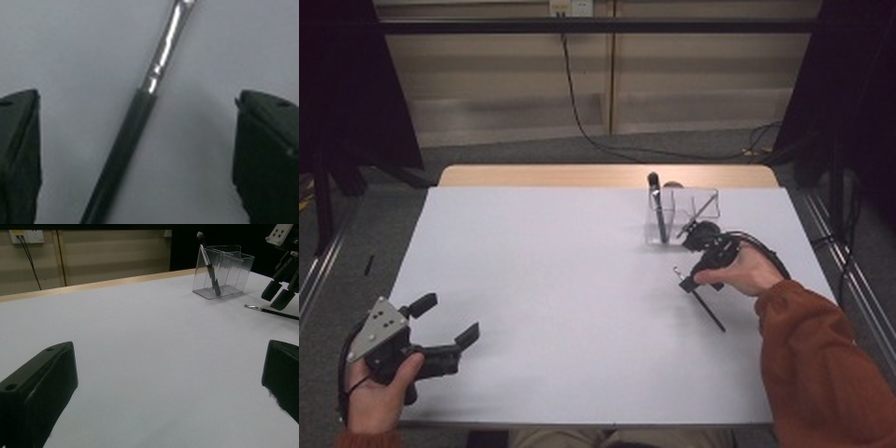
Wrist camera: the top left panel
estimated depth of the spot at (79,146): 123 millimeters
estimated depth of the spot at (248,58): 125 millimeters
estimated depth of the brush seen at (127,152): 123 millimeters
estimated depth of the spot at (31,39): 120 millimeters
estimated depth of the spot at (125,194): 124 millimeters
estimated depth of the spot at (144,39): 122 millimeters
